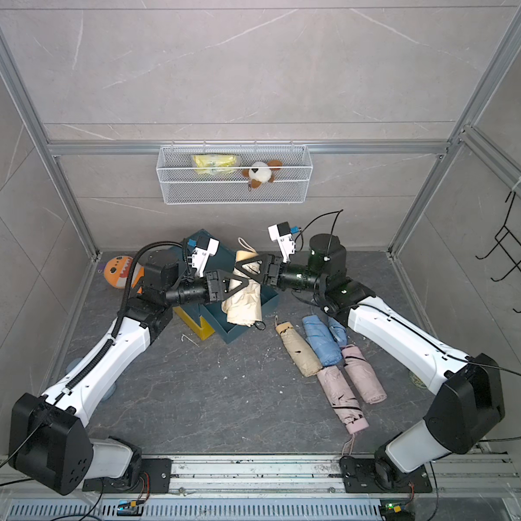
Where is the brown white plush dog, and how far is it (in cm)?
(260, 172), 87.1 cm
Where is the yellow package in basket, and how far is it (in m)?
(203, 163), 0.854 m
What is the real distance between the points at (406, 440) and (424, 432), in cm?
7.5
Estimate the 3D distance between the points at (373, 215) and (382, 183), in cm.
13.1
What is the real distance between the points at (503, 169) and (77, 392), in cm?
101.0
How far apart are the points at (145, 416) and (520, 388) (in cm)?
89.7
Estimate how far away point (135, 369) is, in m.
0.928
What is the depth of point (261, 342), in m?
0.985
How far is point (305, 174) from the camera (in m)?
0.905
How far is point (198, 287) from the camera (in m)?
0.648
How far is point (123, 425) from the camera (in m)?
0.831
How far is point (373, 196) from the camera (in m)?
1.091
